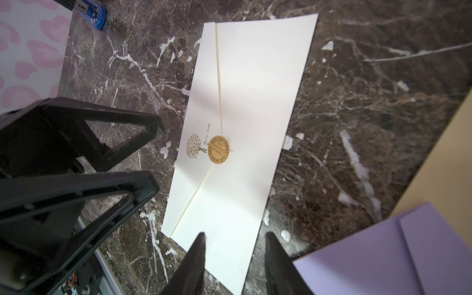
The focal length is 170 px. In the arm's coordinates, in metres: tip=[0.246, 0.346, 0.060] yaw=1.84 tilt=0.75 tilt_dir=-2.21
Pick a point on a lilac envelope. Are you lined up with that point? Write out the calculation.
Lilac envelope: pixel (407, 256)
Spot straight below the gripper: (263, 219)
Offset right in the picture ≈ 0.084 m
Offset up in the picture ≈ -0.004 m
Picture right, in the arm's axes = (cos(yaw), sin(yaw)) = (cos(1.84), sin(1.84)) = (-0.266, 0.964)
Picture up, in the arm's axes = (-sin(yaw), cos(yaw)) = (-0.964, -0.266)
Move = offset right × picture right + offset up × picture up = 0.084 × (-0.266, 0.964) + (-0.004) × (-0.964, -0.266) = (-0.018, 0.082) m
Target = tip + move = (0.246, 0.346) + (-0.018, 0.082) = (0.228, 0.428) m
Distance to move = √((-0.018)² + 0.082²) = 0.084 m
Lined up (within 0.02 m)? 0.084 ≥ 0.02, so no
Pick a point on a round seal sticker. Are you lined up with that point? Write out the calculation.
Round seal sticker: pixel (218, 145)
Spot straight below the gripper: (263, 219)
Offset right in the picture ≈ -0.044 m
Offset up in the picture ≈ 0.060 m
Picture right, in the arm's axes = (cos(yaw), sin(yaw)) = (cos(1.84), sin(1.84)) = (-0.266, 0.964)
Picture up, in the arm's axes = (-sin(yaw), cos(yaw)) = (-0.964, -0.266)
Move = offset right × picture right + offset up × picture up = -0.044 × (-0.266, 0.964) + 0.060 × (-0.964, -0.266) = (-0.046, -0.058) m
Target = tip + move = (0.246, 0.346) + (-0.046, -0.058) = (0.200, 0.288) m
Distance to move = √((-0.046)² + (-0.058)²) = 0.074 m
Lined up (within 0.02 m)? 0.074 ≥ 0.02, so no
